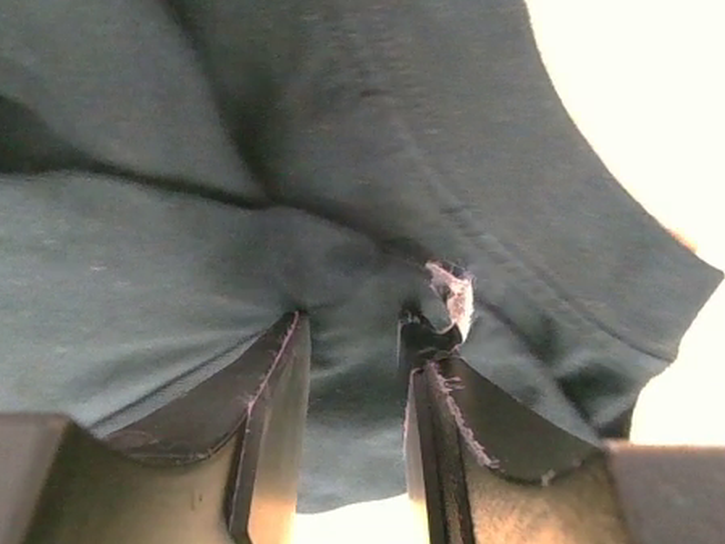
Depth reading at the spot at pixel x=20, y=230? A rough figure will do.
12 cm from the camera.
How much farther off is the spot at pixel x=28, y=378 than the spot at pixel x=696, y=112? A rough figure will do.
The gap is 4 cm.
Kindly provide the distance between the spot at pixel x=20, y=230 and the spot at pixel x=696, y=112. A rough figure will do.
About 13 cm.
Is the spot at pixel x=370, y=438 nearer to the camera than the spot at pixel x=357, y=4, or the other way round?
It looks like the spot at pixel x=357, y=4 is nearer.
Tell me the distance between the camera and the spot at pixel x=428, y=50. A rough figure will do.
The camera is 10 cm from the spot at pixel x=428, y=50.
How distant is the spot at pixel x=357, y=4 from the spot at pixel x=28, y=378? A rough figure will do.
Close to 12 cm.
